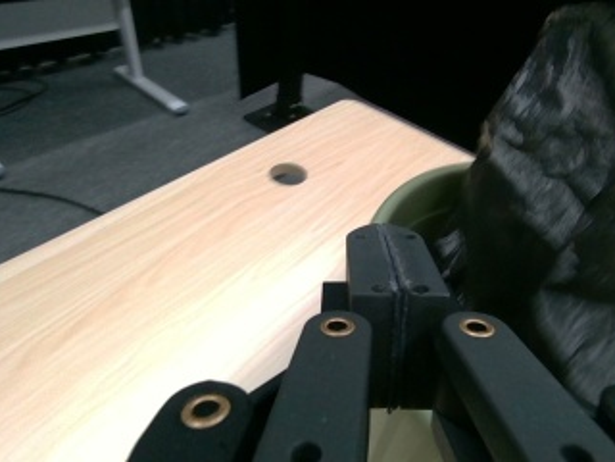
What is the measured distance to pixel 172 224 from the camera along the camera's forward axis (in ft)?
1.570

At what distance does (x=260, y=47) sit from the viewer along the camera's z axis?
1604 millimetres

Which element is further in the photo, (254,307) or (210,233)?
(210,233)

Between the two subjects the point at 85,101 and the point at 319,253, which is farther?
the point at 85,101

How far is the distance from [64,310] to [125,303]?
5.0 centimetres

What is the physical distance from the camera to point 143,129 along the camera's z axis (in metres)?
1.791

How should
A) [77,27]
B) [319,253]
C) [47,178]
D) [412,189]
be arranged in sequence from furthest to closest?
[77,27] → [47,178] → [319,253] → [412,189]

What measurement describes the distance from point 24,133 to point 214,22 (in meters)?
1.353

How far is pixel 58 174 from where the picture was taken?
1.549m

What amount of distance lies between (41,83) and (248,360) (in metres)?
2.134

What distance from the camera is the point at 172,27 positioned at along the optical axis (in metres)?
2.442

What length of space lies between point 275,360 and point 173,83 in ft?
6.665

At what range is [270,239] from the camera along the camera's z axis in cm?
47.4

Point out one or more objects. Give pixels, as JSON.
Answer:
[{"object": "bag", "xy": [610, 222]}]

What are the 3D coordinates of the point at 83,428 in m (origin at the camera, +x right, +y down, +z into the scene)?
(-0.164, 0.145, 0.321)

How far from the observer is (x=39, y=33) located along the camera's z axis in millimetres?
1779

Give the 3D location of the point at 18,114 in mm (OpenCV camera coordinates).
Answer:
(-1171, -474, 1797)

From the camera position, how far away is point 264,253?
45.9 cm
